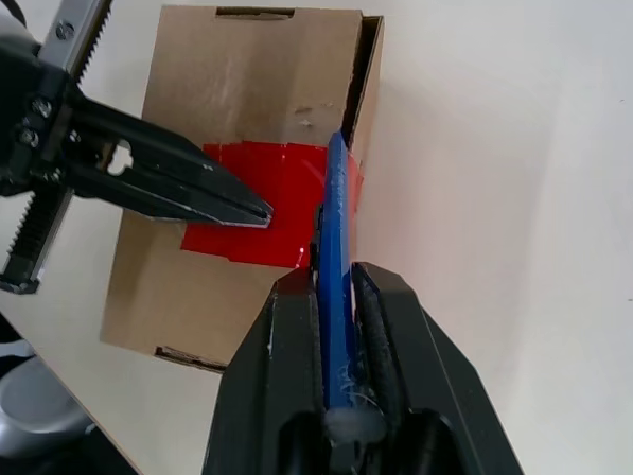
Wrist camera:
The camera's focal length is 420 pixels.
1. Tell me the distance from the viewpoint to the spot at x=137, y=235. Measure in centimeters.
16.2 centimeters
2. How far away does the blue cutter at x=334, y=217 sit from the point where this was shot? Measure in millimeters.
96 millimeters
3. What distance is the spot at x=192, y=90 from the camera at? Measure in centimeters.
16.5 centimeters
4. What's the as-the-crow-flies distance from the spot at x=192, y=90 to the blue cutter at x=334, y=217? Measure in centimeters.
10.2 centimeters
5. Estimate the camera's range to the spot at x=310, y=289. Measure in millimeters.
78 millimeters
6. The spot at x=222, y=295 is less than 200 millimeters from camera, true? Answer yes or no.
Yes
